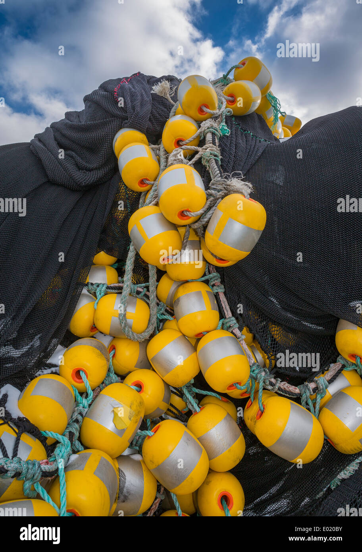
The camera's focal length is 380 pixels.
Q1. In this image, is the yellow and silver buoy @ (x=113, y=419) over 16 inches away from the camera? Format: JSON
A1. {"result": true}

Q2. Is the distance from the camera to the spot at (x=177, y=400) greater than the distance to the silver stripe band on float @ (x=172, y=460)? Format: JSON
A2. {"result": true}

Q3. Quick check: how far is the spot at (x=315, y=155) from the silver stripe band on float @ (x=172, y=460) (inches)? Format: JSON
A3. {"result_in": 36.3}

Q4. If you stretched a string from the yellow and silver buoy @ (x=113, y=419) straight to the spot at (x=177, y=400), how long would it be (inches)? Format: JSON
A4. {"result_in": 11.7}

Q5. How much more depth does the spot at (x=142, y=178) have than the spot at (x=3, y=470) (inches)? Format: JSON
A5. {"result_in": 16.9}

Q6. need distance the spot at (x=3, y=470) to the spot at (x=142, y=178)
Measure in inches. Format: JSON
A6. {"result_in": 33.4}

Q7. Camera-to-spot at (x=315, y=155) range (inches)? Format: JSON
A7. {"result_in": 44.2}

